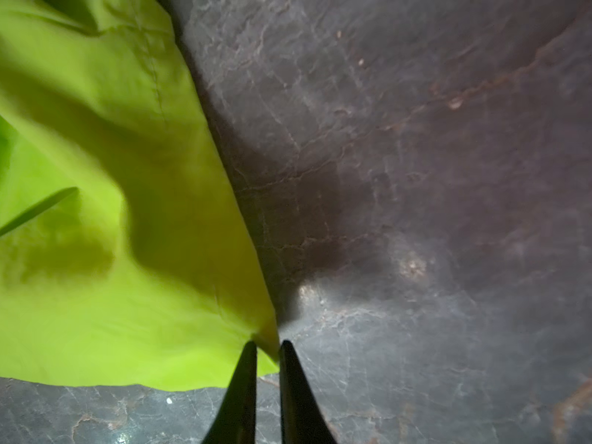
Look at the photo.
gripper approach distance the green cloth @ <99, 125> - 0.061 m
the green cloth @ <99, 125> left-right relation to gripper - left
TCP vertical move in camera frame for the green cloth @ <99, 125> - up
